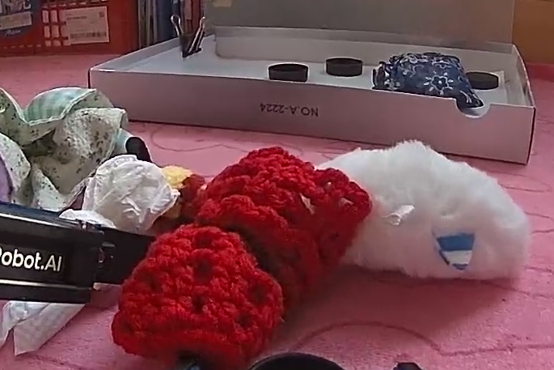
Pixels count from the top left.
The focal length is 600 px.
<question>Pushing the fluffy white fur pouch leftward: does that bring it nearer the image centre?
(1) yes
(2) no</question>
<answer>1</answer>
<question>Would shifting the fluffy white fur pouch a little to the left in the picture bring it closer to the red knit there?
(1) yes
(2) no</question>
<answer>1</answer>
